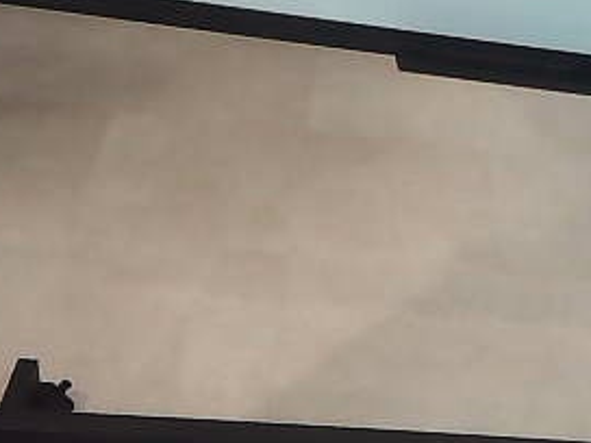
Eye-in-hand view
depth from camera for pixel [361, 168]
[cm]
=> 160.4 centimeters
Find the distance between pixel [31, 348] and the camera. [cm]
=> 127.8 centimeters
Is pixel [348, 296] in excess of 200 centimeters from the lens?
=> no
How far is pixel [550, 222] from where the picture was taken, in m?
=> 1.523 meters
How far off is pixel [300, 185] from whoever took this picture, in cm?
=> 155.8 centimeters
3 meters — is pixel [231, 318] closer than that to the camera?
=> yes
